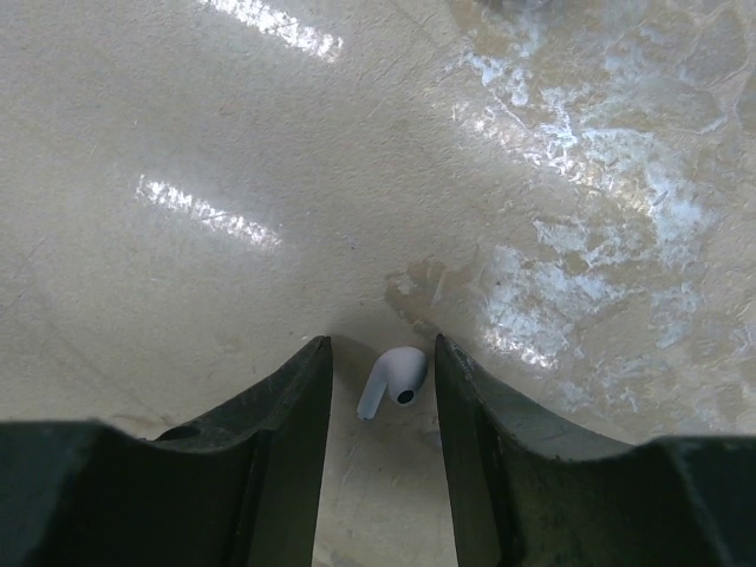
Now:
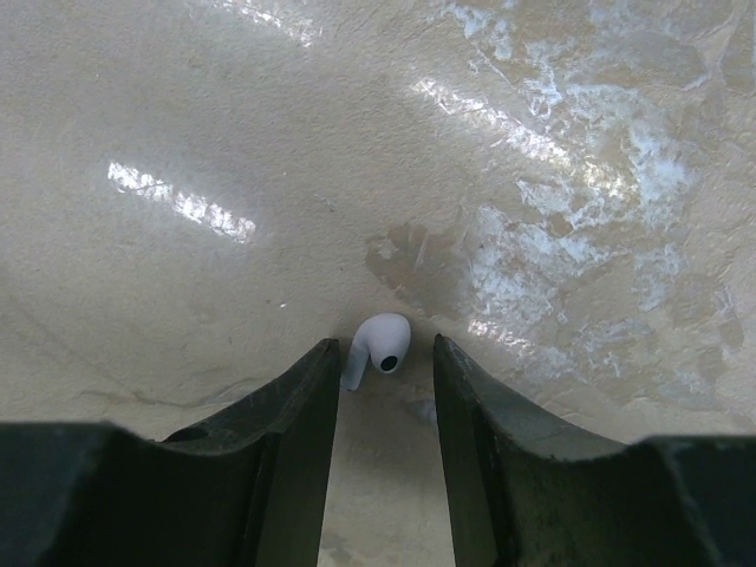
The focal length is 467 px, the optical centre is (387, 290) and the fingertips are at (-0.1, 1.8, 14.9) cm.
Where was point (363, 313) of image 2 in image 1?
[381, 346]
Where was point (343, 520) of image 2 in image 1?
[360, 546]
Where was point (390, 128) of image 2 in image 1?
[409, 170]
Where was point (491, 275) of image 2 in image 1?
[508, 311]
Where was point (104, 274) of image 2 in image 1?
[137, 305]
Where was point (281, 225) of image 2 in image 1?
[305, 261]
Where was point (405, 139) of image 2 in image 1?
[424, 181]
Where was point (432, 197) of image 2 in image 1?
[450, 236]
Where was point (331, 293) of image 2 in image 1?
[351, 326]
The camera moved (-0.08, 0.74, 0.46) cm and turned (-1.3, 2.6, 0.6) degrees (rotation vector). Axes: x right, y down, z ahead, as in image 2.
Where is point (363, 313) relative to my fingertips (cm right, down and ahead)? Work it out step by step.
In image 1: (381, 346)
Lens distortion: small
Corrected for the turn = (381, 346) rotated by (1.3, -2.6, -0.6) degrees = (360, 336)
Shift in y = 336 - 313 = 23 px
Pixels from centre = 336 - 290 = 46 px
Depth = (focal length × move down - pixels from centre × move ahead) / shift = (467 × 0.74 - 46 × 0.46) / 23 = (345.58 - 21.16) / 23 = 324.42 / 23 = 14.1 cm
Right of the camera = (x - centre x) × depth / focal length = (363 - 387) × 14.1 / 467 = -0.7 cm
Down from the camera = (y - centre y) × depth / focal length = (313 - 290) × 14.1 / 467 = 0.7 cm
From the fingertips = (right, down, depth) - fingertips = (-0.7, 0.7, 14.1) - (-0.1, 1.8, 14.9) = (-0.6, -1.1, -0.8) cm
Between the fingers? maybe
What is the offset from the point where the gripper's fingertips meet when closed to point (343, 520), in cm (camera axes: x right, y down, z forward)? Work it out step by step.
In image 1: (360, 546)
Lens distortion: small
Corrected for the turn = (360, 546) rotated by (1.3, -2.6, -0.6) degrees = (342, 534)
Shift in y = 534 - 520 = 14 px
Pixels from centre = 534 - 290 = 244 px
Depth = (focal length × move down - pixels from centre × move ahead) / shift = (467 × 0.74 - 244 × 0.46) / 14 = (345.58 - 112.24) / 14 = 233.34 / 14 = 16.7 cm
Right of the camera = (x - centre x) × depth / focal length = (343 - 387) × 16.7 / 467 = -1.6 cm
Down from the camera = (y - centre y) × depth / focal length = (520 - 290) × 16.7 / 467 = 8.2 cm
From the fingertips = (right, down, depth) - fingertips = (-1.6, 8.2, 16.7) - (-0.1, 1.8, 14.9) = (-1.5, 6.4, 1.8) cm
Between the fingers? no
